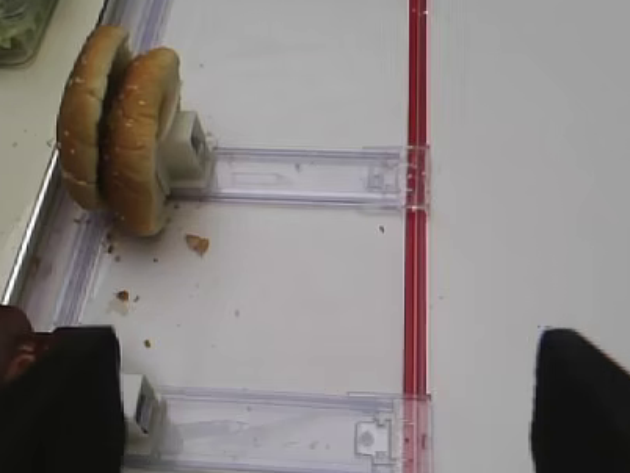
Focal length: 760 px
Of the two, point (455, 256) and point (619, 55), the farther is point (619, 55).
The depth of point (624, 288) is 14.3 inches.
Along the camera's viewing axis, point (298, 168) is 16.1 inches out.
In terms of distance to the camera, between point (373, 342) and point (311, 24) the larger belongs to point (311, 24).
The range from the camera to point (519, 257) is 14.8 inches.
